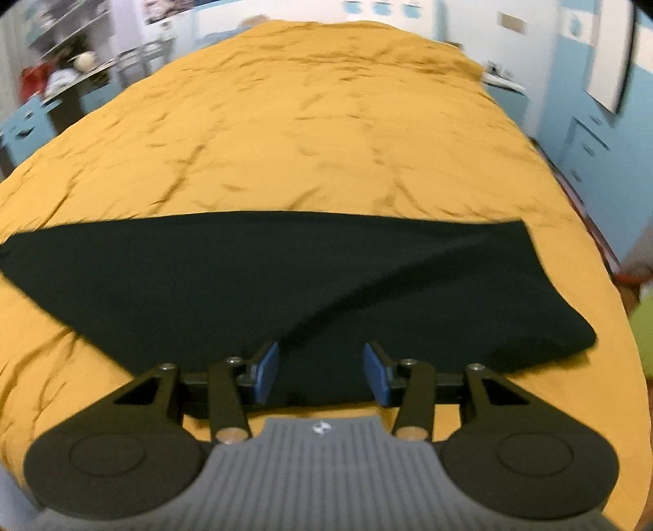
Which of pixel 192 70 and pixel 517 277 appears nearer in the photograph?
pixel 517 277

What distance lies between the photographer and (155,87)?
893mm

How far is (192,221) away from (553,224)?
0.462m

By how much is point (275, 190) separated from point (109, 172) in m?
0.419

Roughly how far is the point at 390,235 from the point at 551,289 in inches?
6.89

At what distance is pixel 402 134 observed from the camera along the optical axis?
19.73 inches

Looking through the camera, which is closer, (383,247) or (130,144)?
(383,247)

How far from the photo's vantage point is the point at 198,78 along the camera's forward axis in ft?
3.123

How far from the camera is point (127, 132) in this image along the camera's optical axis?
66.3 cm

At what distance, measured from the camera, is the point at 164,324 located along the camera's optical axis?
231 millimetres

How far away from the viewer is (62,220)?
416mm

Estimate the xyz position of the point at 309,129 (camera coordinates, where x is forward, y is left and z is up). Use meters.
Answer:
(0.532, 0.022, 0.269)

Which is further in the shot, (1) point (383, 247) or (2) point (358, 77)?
(2) point (358, 77)

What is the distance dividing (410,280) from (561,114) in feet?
6.301

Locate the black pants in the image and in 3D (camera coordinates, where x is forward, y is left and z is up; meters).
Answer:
(286, 286), at (0.255, 0.029, -0.011)

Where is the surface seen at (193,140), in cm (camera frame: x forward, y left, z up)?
(55.1, 26.4, 27.3)

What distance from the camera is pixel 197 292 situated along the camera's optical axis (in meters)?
0.251

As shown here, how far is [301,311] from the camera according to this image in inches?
9.21
